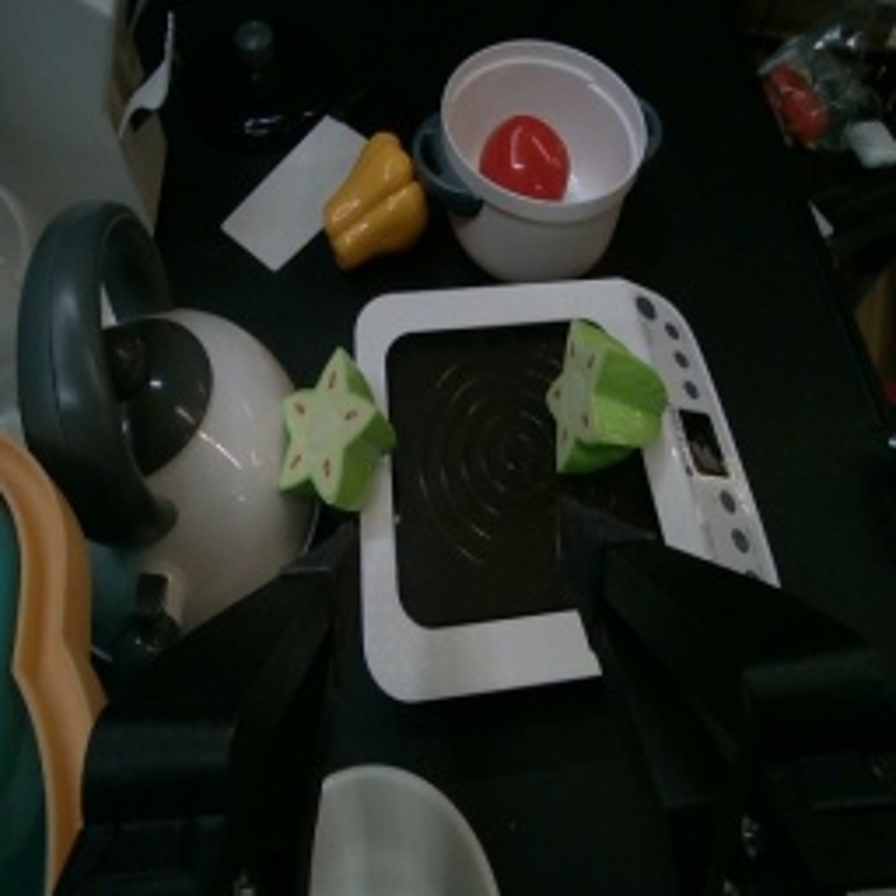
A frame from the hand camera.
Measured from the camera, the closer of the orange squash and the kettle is the kettle.
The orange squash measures 0.056 meters across.
